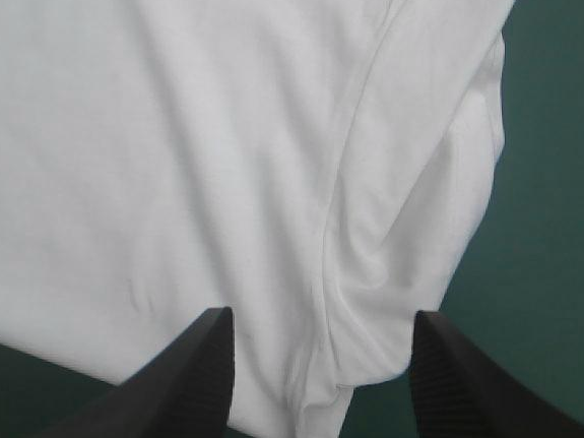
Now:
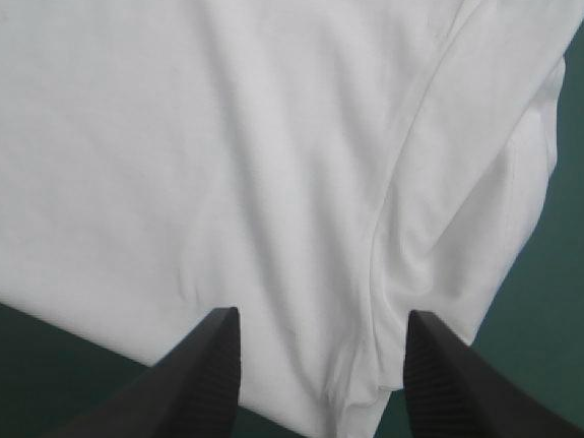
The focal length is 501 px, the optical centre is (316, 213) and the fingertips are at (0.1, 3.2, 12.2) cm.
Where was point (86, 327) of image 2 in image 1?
[37, 344]
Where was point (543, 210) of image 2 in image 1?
[493, 195]
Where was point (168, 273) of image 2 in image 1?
[119, 284]
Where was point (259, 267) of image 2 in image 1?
[211, 272]
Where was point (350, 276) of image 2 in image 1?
[303, 274]
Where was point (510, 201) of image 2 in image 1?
[457, 187]
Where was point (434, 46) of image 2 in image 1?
[371, 34]
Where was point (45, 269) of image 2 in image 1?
out of view
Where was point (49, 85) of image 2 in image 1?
out of view
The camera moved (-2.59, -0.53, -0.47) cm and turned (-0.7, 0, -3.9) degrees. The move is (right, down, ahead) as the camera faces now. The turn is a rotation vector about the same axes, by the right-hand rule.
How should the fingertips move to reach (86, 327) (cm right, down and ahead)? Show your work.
In image 1: (37, 344)
Lens distortion: small
With the camera's turn undone = (37, 344) rotated by (0.7, 0, 3.9) degrees = (30, 318)
Parallax in x = 30 − 86 = -56 px
Pixels from centre = 30 − 316 = -286 px
Depth = (focal length × move right − pixels from centre × move ahead) ÷ parallax = (501 × (-2.59) − (-286) × (-0.47)) ÷ (-56) = (-1297.59 − 134.42) ÷ (-56) = -1432.01 ÷ (-56) = 25.6 cm
Right of the camera = (x − centre x) × depth ÷ focal length = (86 − 316) × 25.6 ÷ 501 = -11.8 cm
Down from the camera = (y − centre y) × depth ÷ focal length = (327 − 213) × 25.6 ÷ 501 = 5.8 cm
From the fingertips = (right, down, depth) − fingertips = (-11.8, 5.8, 25.6) − (0.1, 3.2, 12.2) = (-11.9, 2.6, 13.4) cm
Would the fingertips close on that exact spot? no
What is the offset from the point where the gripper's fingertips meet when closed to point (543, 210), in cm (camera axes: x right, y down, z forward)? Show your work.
In image 1: (493, 195)
Lens distortion: small
With the camera's turn undone = (493, 195) rotated by (0.7, 0, 3.9) degrees = (494, 201)
Parallax in x = 494 − 543 = -49 px
Pixels from centre = 494 − 316 = 178 px
Depth = (focal length × move right − pixels from centre × move ahead) ÷ parallax = (501 × (-2.59) − 178 × (-0.47)) ÷ (-49) = (-1297.59 − (-83.66)) ÷ (-49) = -1213.93 ÷ (-49) = 24.8 cm
Right of the camera = (x − centre x) × depth ÷ focal length = (543 − 316) × 24.8 ÷ 501 = 11.2 cm
Down from the camera = (y − centre y) × depth ÷ focal length = (210 − 213) × 24.8 ÷ 501 = -0.1 cm
From the fingertips = (right, down, depth) − fingertips = (11.2, -0.1, 24.8) − (0.1, 3.2, 12.2) = (11.1, -3.3, 12.6) cm
Would the fingertips close on that exact spot? no
